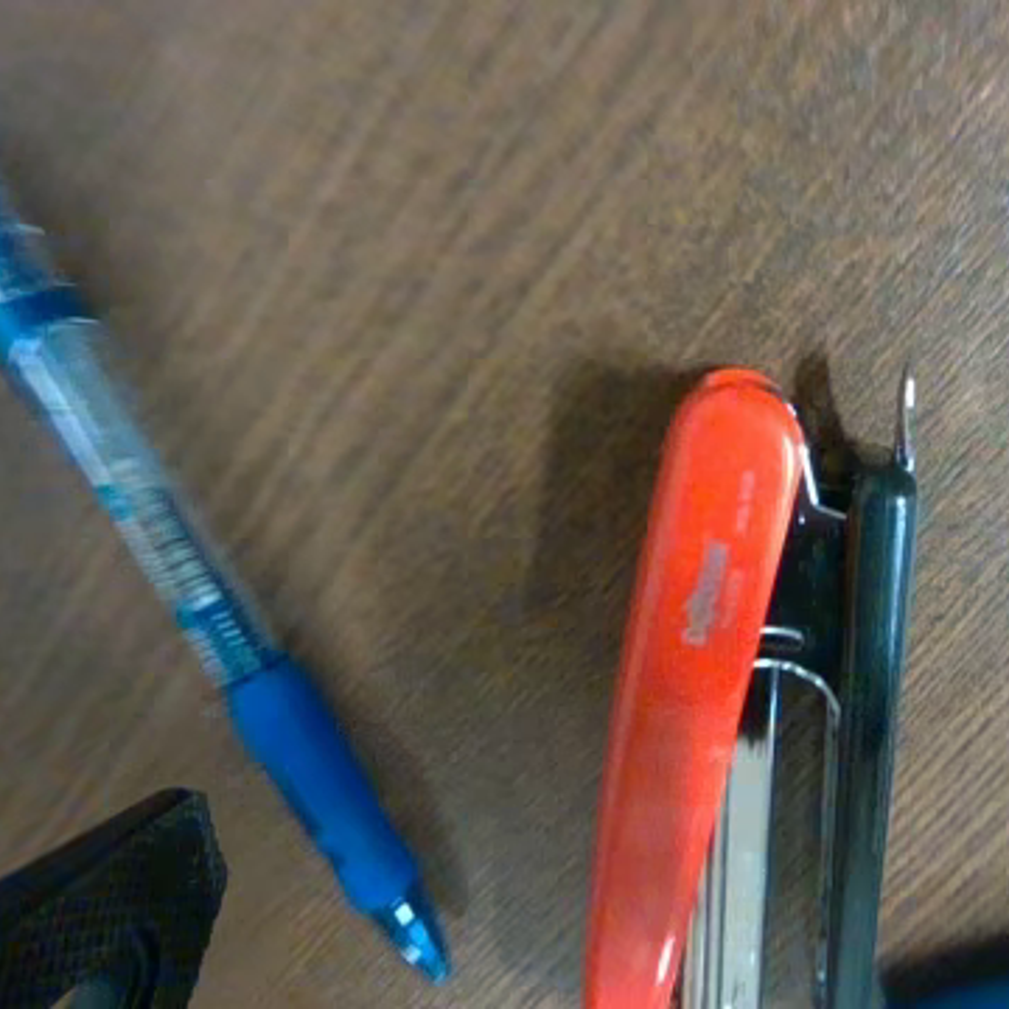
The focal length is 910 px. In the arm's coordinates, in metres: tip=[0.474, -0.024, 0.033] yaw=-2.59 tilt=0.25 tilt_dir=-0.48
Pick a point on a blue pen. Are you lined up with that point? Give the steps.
Blue pen: at (40, 332)
Spot straight below the gripper: (658, 747)
Gap right in the picture ~ -0.087 m
Gap up in the picture ~ 0.050 m
Picture right, in the arm's axes = (cos(yaw), sin(yaw)) = (cos(-2.59), sin(-2.59)) = (-0.852, -0.524)
Picture up, in the arm's axes = (-sin(yaw), cos(yaw)) = (0.524, -0.852)
Move = gap right * picture right + gap up * picture up = -0.087 * (-0.852, -0.524) + 0.050 * (0.524, -0.852) = (0.100, 0.003) m
New position = tip + move = (0.474, -0.024) + (0.100, 0.003) = (0.574, -0.021) m
Length of the move = sqrt(0.100**2 + 0.003**2) = 0.100 m
Lined up (within 0.02 m)? 0.100 >= 0.02, so no
